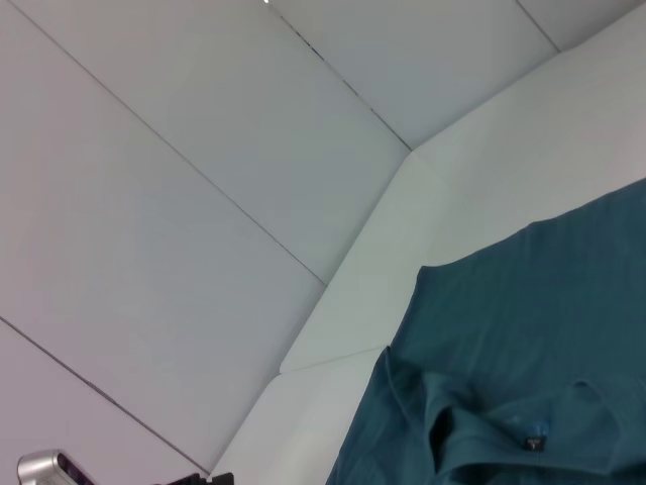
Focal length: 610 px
Input: Find the depth of the shirt @ (545, 334).
Output: 527 millimetres
Input: How far back from the lens is the surface at (311, 102)?
Output: 1193 millimetres
Input: How far does the surface at (357, 44) lie from the point of view of this shot?
Output: 1156 millimetres
Input: Please tell me whether the surface at (267, 419) or the surface at (485, 45) is farther from the camera.
Output: the surface at (485, 45)
Input: Along the viewing direction, how far away is the surface at (97, 220)?
Output: 951 millimetres
Input: What depth does the camera see the surface at (121, 29) at?
Output: 1024 millimetres
Input: For this image, determine the depth of the surface at (226, 187).
Output: 1071 millimetres
